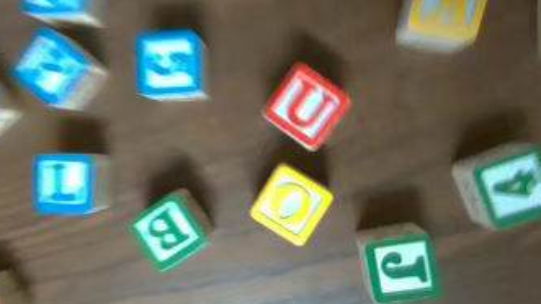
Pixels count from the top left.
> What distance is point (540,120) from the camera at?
28.7 cm
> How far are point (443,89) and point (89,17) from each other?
18.7 cm
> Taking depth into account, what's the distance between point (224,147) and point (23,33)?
13.5 cm
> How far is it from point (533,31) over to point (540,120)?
4.3 cm
